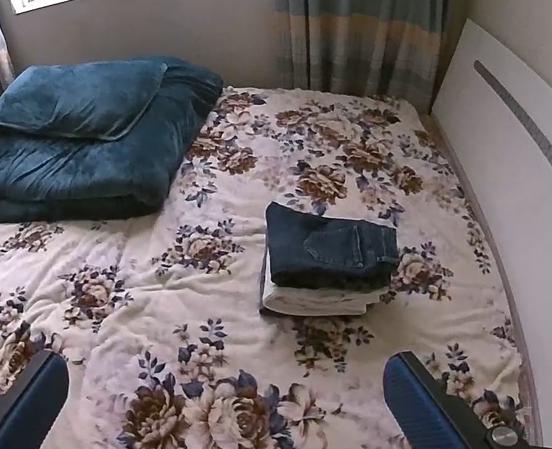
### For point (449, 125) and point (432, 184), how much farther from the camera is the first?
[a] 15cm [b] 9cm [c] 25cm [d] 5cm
[c] 25cm

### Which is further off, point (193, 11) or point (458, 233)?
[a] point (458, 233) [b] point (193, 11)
[b] point (193, 11)

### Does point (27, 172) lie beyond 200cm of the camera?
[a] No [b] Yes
[a] No

